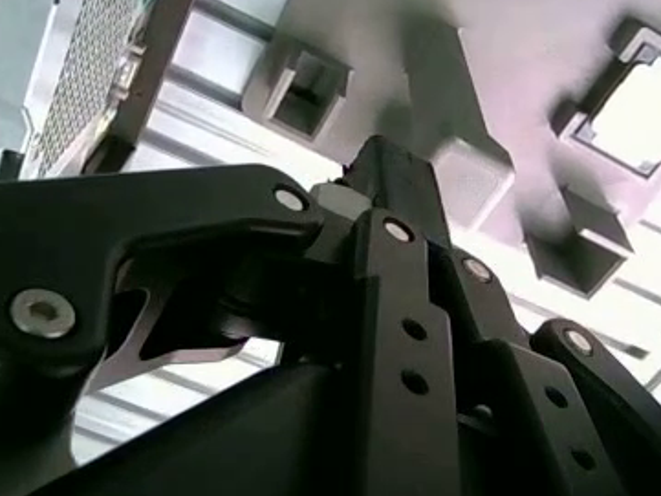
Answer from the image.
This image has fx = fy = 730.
(1) Of the two, point 559,425 and point 114,471, which is closest to the camera?
Solution: That's point 114,471.
(2) Taking depth into account, what's the distance between point 216,429 and point 140,343? In cm, please.
Solution: That's roughly 3.1 centimetres.
(3) Report the point-to-point distance between point 559,425 and point 235,218. In cm, please.
Solution: I'd say 5.1 centimetres.
(4) distance point 583,352 and point 114,471
In cm, please.
Solution: About 8.1 centimetres, straight-line.
(5) Compared to point 140,343, how much farther from the lens is point 390,68? In cm, please.
Solution: Roughly 24.9 centimetres farther from the camera.
(6) Report the depth value at point 583,352. In cm, please.
Solution: Somewhere near 12.0 centimetres.
(7) Estimate depth: point 235,218. In cm, please.
Solution: I'd estimate 10.4 centimetres.
